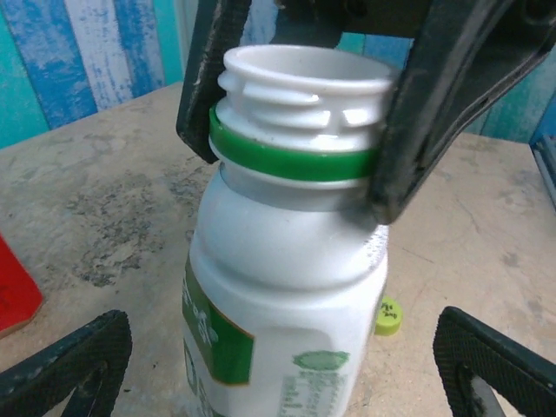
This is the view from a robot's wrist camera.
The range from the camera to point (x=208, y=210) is 0.074 m.
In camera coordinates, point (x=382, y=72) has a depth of 0.063 m.
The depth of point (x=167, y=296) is 0.274 m.
